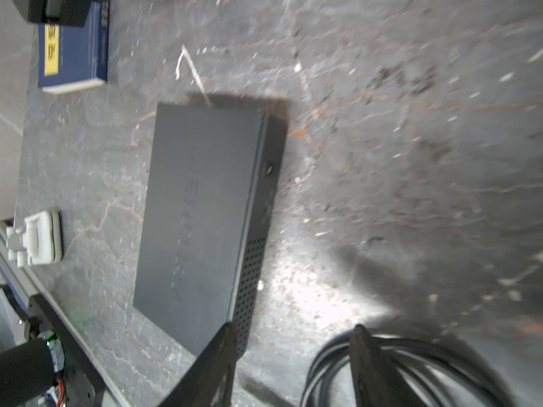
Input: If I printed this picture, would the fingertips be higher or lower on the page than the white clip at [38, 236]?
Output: Lower.
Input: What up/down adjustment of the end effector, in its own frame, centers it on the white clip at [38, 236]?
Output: Down: 82 mm.
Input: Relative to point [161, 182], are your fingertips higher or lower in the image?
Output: Lower.
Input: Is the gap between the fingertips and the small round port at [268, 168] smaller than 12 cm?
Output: Yes.
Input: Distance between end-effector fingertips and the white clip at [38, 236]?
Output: ~392 mm.
